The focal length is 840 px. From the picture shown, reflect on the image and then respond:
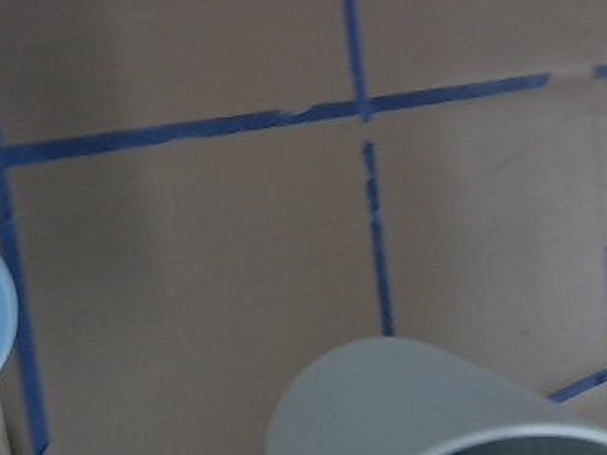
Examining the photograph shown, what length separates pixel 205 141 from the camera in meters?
0.500

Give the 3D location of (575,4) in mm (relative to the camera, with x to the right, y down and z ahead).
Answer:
(221, -182, 723)

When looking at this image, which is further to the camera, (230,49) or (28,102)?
(230,49)

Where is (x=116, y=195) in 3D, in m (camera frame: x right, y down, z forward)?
(-0.104, -0.018, 0.459)

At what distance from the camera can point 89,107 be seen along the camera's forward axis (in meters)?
0.451

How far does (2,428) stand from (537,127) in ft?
1.554

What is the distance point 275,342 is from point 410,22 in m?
0.241

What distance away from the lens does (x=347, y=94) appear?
58.2cm

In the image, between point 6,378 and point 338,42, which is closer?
point 6,378

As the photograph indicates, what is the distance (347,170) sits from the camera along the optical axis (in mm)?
588

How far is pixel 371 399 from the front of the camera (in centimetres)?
16.8

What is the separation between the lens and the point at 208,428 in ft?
1.609

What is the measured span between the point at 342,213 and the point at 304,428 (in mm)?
413

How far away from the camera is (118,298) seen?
456mm

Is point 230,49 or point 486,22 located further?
point 486,22

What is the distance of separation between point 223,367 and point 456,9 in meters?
0.316

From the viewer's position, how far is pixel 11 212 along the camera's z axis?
418 mm

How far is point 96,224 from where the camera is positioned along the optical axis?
17.73 inches

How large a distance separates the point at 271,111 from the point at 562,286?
31.4cm

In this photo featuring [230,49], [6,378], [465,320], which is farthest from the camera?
[465,320]

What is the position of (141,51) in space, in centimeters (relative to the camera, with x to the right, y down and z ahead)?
(-9.2, -10.0, 47.5)

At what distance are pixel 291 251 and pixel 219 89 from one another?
114mm

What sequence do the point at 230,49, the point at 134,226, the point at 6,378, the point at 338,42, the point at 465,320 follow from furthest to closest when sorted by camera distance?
the point at 465,320 > the point at 338,42 > the point at 230,49 > the point at 134,226 > the point at 6,378
